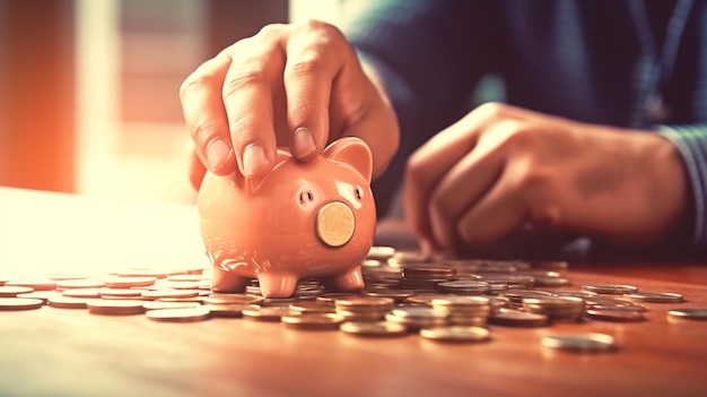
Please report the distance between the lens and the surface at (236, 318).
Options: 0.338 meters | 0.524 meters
0.524 meters
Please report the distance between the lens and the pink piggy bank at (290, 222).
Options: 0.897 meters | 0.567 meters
0.567 meters
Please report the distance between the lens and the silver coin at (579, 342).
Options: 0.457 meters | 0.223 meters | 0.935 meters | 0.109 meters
0.457 meters
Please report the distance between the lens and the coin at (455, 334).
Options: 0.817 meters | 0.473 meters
0.473 meters
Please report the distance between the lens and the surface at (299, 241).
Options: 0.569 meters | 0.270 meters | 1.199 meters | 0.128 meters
0.569 meters
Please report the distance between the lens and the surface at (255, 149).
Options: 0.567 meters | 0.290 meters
0.567 meters
